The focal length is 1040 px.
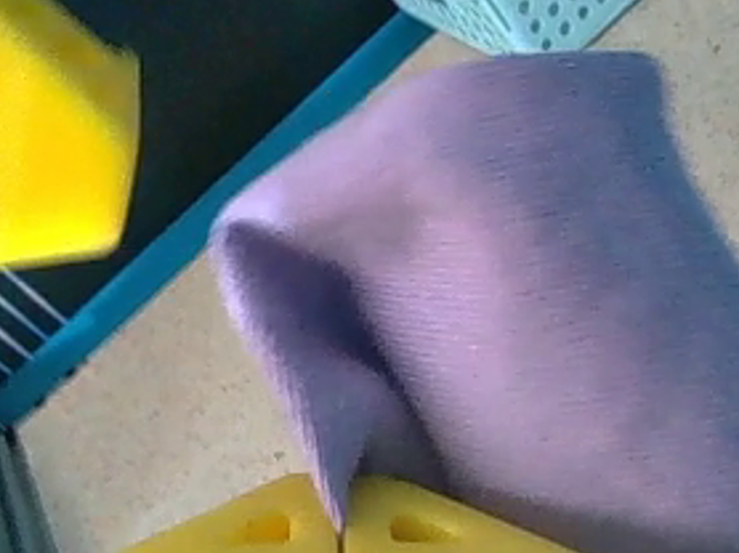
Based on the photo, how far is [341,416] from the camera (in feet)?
0.328

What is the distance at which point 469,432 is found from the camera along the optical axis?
0.103 m

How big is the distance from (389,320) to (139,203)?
695 millimetres

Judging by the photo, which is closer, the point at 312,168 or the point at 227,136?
the point at 312,168

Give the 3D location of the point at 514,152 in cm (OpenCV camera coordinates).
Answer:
(1.4, -1.2, 10.2)

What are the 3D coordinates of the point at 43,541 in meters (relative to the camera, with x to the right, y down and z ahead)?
(-0.190, 0.152, 0.619)

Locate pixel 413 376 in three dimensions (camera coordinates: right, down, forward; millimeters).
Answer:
(4, 10, 105)

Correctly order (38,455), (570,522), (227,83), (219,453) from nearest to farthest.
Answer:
(570,522), (219,453), (38,455), (227,83)

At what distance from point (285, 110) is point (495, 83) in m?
0.705

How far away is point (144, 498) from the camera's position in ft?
1.943

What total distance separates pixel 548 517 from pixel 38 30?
0.332 feet

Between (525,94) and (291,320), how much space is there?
0.032 meters

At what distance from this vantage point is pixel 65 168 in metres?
0.142

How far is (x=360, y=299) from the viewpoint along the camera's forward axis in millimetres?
106

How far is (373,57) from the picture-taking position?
0.770 meters

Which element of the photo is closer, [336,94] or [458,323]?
[458,323]

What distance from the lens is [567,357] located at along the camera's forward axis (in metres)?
0.101

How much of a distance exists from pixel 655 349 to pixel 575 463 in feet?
0.043

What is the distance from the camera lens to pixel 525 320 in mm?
101

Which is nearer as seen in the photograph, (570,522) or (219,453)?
(570,522)

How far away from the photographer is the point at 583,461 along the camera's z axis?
0.328 feet

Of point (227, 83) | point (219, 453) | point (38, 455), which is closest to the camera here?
point (219, 453)
